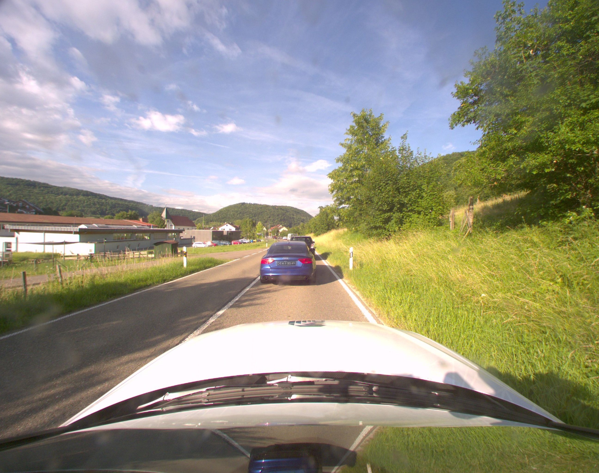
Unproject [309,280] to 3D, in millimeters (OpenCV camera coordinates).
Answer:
(173, 1430, 7248)

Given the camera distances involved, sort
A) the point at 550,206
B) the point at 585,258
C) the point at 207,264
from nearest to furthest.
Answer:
the point at 585,258
the point at 550,206
the point at 207,264

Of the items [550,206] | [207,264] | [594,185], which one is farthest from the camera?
[207,264]

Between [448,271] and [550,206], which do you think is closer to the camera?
[448,271]

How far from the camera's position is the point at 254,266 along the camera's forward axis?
11.4 meters

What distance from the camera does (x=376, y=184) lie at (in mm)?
16687

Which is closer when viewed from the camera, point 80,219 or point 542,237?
point 542,237

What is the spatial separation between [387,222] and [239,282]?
45.9 feet

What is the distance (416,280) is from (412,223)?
33.7 feet

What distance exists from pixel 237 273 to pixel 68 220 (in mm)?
77332

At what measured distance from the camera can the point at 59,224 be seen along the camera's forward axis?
53.5 metres

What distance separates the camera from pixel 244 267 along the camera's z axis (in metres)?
11.4

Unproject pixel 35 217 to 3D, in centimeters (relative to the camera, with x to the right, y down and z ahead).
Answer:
(-6479, -430, 5404)

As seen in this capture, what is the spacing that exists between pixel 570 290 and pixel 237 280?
26.3ft

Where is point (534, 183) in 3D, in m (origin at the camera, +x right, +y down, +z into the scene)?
(7.68, -1.71, 7.47)

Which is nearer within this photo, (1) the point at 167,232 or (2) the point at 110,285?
(2) the point at 110,285

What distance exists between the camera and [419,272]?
20.8 feet

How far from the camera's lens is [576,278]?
386 cm

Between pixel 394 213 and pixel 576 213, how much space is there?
40.4 feet

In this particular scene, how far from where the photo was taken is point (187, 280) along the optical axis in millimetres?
8015

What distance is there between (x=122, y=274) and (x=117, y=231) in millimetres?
52596

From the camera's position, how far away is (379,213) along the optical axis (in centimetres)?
1730

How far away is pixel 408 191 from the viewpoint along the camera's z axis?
1677cm
